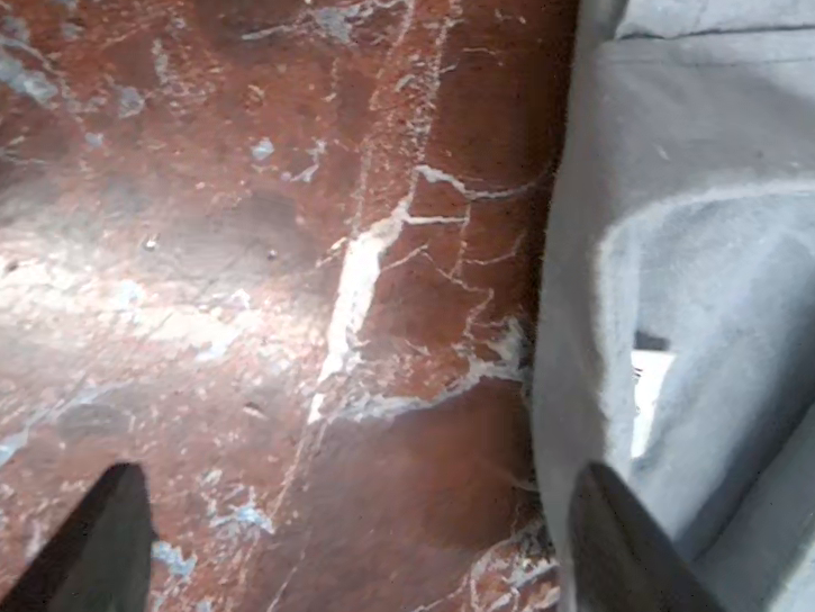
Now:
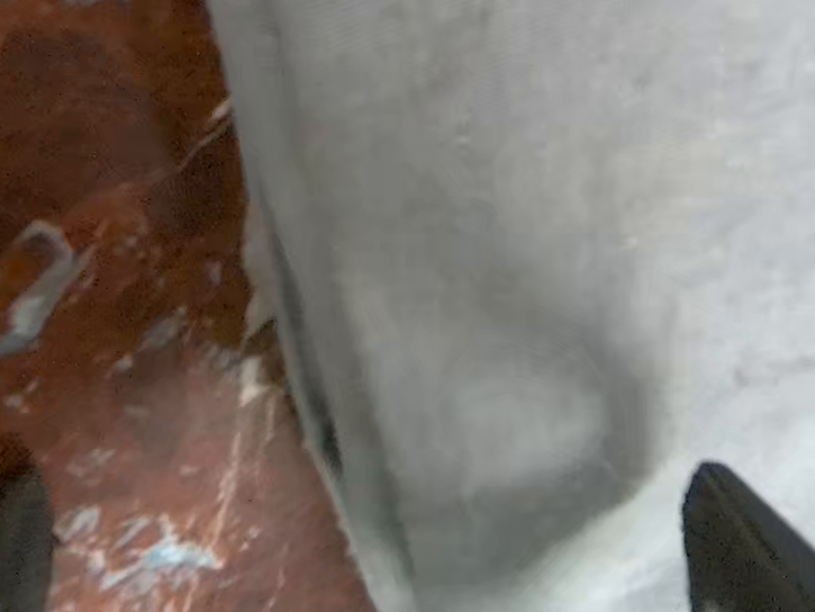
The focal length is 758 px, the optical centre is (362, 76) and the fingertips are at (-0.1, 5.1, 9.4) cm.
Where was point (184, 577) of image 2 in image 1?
[252, 534]
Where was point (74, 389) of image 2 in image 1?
[230, 391]
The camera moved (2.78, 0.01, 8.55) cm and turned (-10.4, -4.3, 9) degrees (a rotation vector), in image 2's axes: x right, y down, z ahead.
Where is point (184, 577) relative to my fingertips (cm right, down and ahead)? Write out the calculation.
In image 1: (252, 534)
Lens distortion: small
Without the rotation = (252, 534) rotated by (10.4, 4.3, -9) degrees = (372, 368)
Shift in y = 368 - 577 = -209 px
Pixels from centre = 368 - 76 = 292 px
Depth = (focal length × move down - pixels from centre × move ahead) / shift = (758 × 0.01 - 292 × 8.55) / (-209) = (7.58 - 2496.6) / (-209) = -2489.02 / (-209) = 11.9 cm
Right of the camera ≈ -2.8 cm
Down from the camera ≈ 7.4 cm
From the fingertips = (right, down, depth) - fingertips = (-2.8, 7.4, 11.9) - (-0.1, 5.1, 9.4) = (-2.7, 2.3, 2.5) cm
Would closing now pinch that exact spot? no
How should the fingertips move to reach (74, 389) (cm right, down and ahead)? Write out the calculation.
In image 1: (230, 391)
Lens distortion: small
Without the rotation = (230, 391) rotated by (10.4, 4.3, -9) degrees = (331, 249)
Shift in x = 331 - 74 = 257 px
Pixels from centre = 331 - 362 = -31 px
Depth = (focal length × move right - pixels from centre × move ahead) / shift = (758 × 2.78 - (-31) × 8.55) / 257 = (2107.24 - (-265.05)) / 257 = 2372.29 / 257 = 9.2 cm
Right of the camera ≈ -3.5 cm
Down from the camera ≈ 3.6 cm
From the fingertips = (right, down, depth) - fingertips = (-3.5, 3.6, 9.2) - (-0.1, 5.1, 9.4) = (-3.4, -1.5, -0.2) cm
Would closing now pinch that exact spot? maybe
